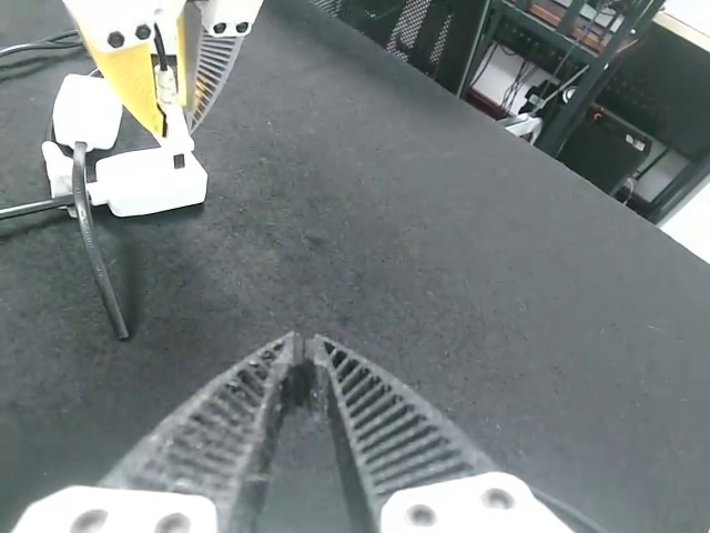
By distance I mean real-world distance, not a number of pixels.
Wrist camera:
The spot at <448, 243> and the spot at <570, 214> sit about 11.7 centimetres from each other.
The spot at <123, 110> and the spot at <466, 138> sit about 24.5 centimetres from each other.
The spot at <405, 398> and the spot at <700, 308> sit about 31.6 centimetres from each other.
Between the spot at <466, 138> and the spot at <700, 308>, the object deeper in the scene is the spot at <466, 138>.
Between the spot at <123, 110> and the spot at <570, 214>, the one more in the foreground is the spot at <123, 110>.
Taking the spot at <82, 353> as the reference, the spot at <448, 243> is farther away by 10.2 centimetres.
